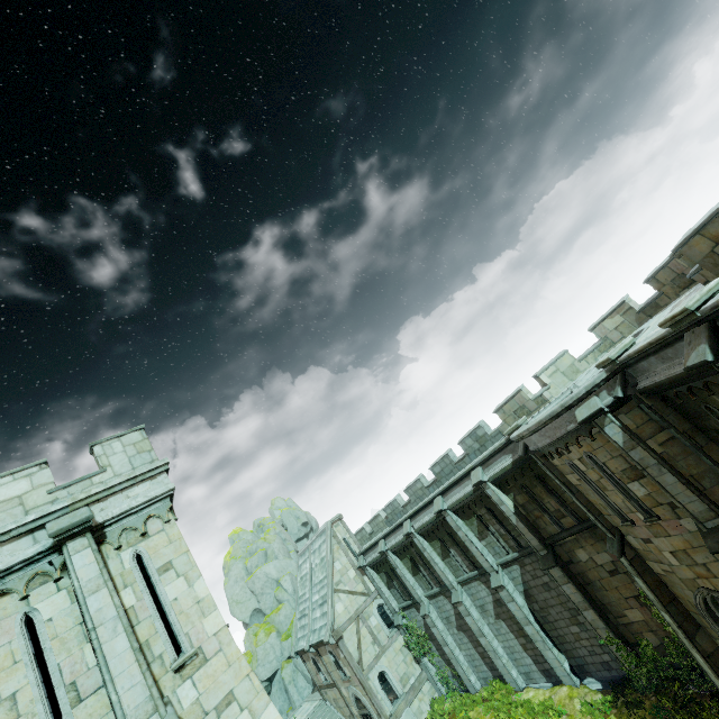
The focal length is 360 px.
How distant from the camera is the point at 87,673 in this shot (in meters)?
6.73

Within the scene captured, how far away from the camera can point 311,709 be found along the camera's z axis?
1112 inches

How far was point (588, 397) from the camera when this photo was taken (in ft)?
36.5

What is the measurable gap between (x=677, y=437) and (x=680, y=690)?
10637mm

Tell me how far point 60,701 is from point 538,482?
1672 cm

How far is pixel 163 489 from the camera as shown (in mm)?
9023

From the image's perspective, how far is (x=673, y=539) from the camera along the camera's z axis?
10867 mm

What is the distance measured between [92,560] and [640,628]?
19461 mm

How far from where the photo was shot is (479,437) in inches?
867

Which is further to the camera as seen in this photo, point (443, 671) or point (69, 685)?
point (443, 671)

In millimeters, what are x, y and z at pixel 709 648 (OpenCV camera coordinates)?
(11202, 9260, 11508)

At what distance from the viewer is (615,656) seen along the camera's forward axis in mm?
14930

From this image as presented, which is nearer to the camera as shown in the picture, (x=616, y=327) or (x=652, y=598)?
(x=652, y=598)

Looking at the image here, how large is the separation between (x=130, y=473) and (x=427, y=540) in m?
18.8

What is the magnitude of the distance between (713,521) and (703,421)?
2.80 m

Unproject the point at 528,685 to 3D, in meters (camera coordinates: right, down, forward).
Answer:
(8.90, 17.18, 18.92)

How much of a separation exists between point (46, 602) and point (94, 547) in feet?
3.66

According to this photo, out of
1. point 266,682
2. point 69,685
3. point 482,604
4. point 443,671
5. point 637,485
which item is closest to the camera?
point 69,685

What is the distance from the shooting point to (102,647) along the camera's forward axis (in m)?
6.80

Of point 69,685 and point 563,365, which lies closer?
point 69,685

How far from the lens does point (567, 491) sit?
44.6 feet

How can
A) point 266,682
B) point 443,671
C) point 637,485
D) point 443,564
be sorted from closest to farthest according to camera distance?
point 637,485, point 443,564, point 443,671, point 266,682

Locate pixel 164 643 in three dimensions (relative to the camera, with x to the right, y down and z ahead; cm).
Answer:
(-400, 583, 738)
